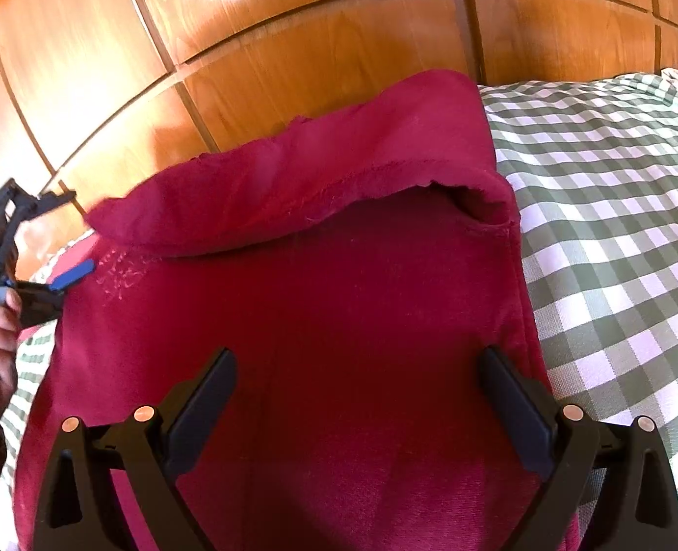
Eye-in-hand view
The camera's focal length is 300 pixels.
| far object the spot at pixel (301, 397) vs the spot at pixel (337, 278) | The spot at pixel (337, 278). |
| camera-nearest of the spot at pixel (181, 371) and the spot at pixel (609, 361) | The spot at pixel (609, 361). |
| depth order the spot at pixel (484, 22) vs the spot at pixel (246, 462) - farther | The spot at pixel (484, 22). |
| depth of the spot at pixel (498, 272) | 0.120 m. |
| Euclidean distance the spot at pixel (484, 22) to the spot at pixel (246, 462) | 0.473 m. |
